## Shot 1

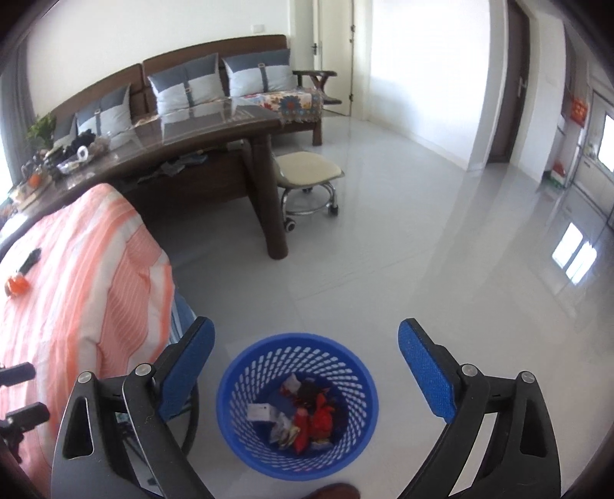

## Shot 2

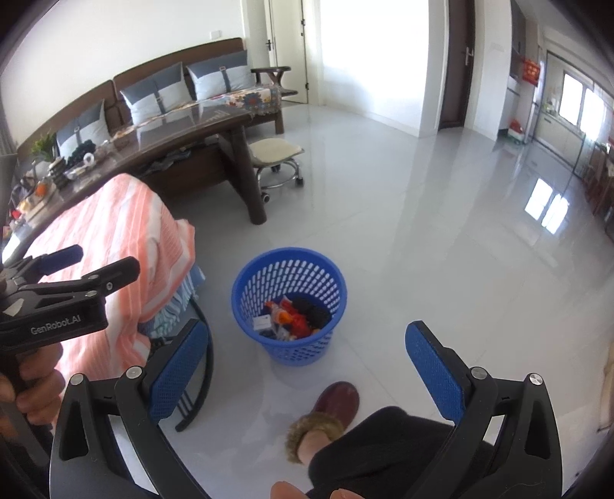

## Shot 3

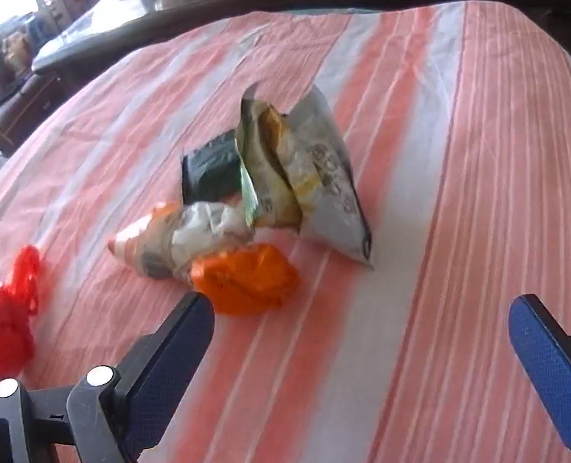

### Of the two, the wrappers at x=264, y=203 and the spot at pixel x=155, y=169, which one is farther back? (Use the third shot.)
the spot at pixel x=155, y=169

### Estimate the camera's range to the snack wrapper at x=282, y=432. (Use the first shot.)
roughly 415 millimeters

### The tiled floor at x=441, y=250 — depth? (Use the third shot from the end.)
roughly 901 millimeters

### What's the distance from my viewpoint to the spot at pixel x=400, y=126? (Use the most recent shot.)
roughly 213 millimeters

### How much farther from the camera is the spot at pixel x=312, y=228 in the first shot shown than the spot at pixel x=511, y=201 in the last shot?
827 millimeters

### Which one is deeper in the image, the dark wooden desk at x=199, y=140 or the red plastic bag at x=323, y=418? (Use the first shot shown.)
the dark wooden desk

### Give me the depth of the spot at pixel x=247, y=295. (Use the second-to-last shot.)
roughly 576 millimeters

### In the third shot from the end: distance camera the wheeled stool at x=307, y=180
roughly 831 millimeters

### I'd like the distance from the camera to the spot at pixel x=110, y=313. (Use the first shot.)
roughly 193 millimeters

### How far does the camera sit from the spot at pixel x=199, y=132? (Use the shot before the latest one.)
roughly 654 millimeters

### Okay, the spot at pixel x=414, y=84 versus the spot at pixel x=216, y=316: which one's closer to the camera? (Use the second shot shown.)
the spot at pixel x=216, y=316

